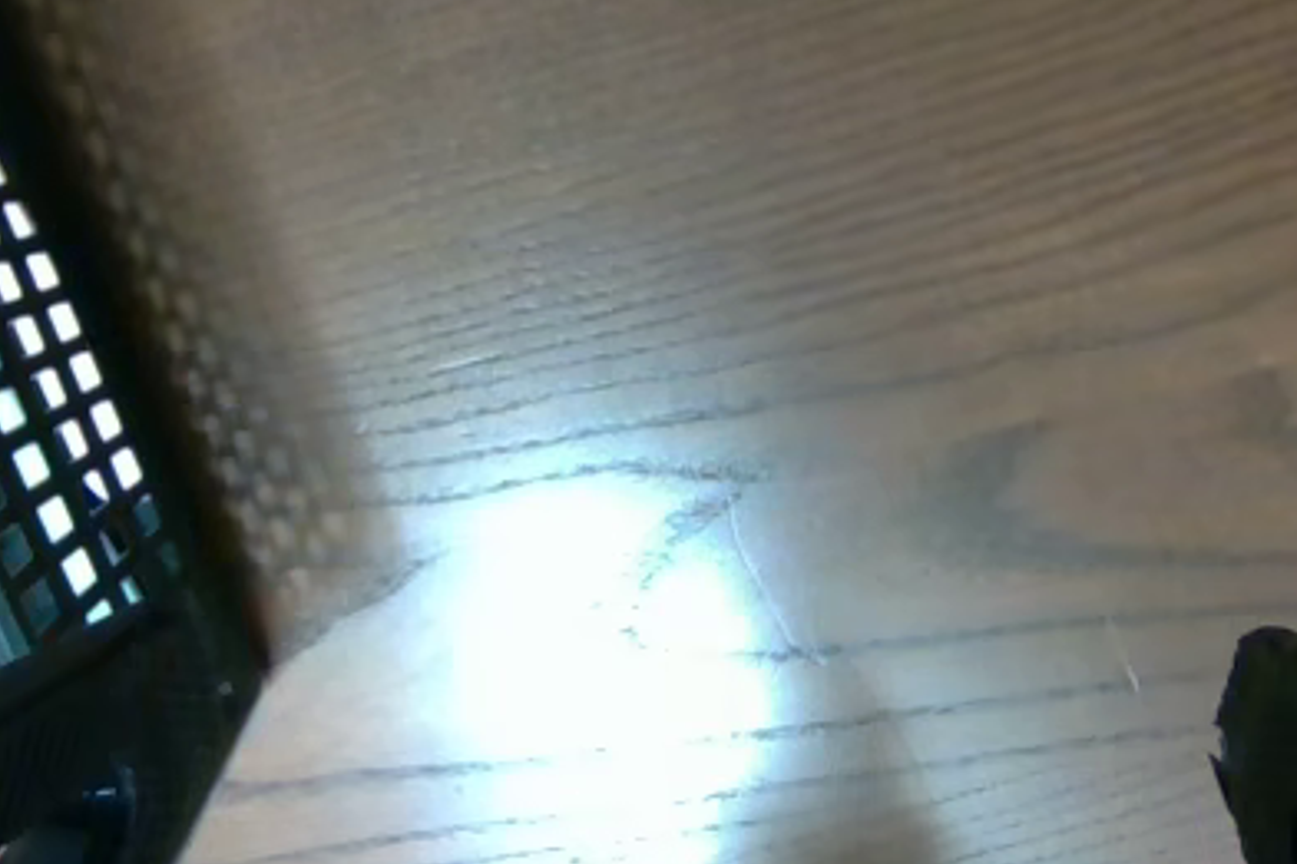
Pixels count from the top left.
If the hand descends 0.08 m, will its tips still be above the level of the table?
yep
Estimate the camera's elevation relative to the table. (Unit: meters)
0.255 m
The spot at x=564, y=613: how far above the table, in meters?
0.000 m
